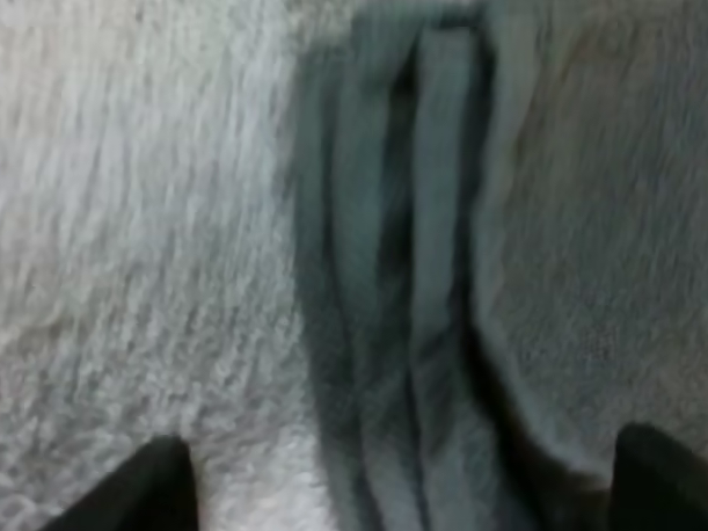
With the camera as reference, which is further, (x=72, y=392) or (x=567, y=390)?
(x=567, y=390)

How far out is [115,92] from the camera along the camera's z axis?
10.6 cm

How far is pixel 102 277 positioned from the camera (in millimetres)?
109

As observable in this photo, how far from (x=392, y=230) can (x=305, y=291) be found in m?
0.024

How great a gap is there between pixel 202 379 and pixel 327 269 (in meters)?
0.033

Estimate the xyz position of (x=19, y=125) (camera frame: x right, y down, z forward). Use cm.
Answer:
(-4.5, -1.9, 9.8)

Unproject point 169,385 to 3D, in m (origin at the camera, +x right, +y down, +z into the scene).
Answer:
(-0.031, 0.020, 0.118)

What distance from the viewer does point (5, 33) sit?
9.6 cm

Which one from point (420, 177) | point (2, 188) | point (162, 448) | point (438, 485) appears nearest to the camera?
point (162, 448)

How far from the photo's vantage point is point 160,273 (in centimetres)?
11.5

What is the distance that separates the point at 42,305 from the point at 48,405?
0.59 inches

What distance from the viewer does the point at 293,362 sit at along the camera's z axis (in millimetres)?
136

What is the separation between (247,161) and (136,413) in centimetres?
4.6

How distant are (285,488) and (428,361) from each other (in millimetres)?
42

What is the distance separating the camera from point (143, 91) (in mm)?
109

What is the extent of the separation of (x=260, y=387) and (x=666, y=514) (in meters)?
0.078

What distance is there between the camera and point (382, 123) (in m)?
0.142

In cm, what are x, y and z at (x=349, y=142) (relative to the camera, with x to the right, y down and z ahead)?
(-0.1, -2.4, 13.8)

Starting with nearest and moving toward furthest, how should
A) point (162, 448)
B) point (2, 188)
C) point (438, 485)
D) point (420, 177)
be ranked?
point (162, 448) → point (2, 188) → point (438, 485) → point (420, 177)

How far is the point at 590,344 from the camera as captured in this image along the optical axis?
146 millimetres

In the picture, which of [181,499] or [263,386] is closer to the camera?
[181,499]

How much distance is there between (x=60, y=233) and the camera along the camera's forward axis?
0.340 feet

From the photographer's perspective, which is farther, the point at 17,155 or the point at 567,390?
the point at 567,390
